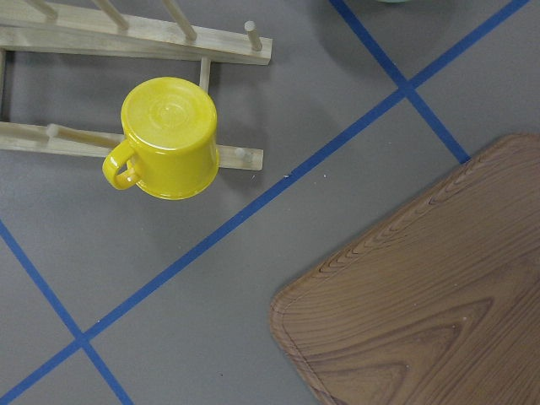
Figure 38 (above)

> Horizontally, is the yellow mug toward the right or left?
Left
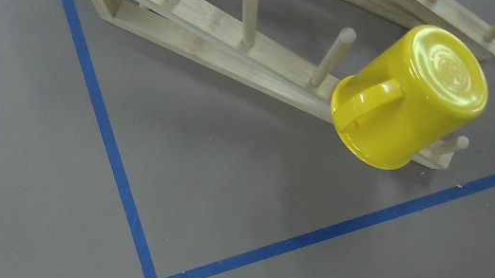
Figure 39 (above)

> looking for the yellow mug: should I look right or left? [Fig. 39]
Right
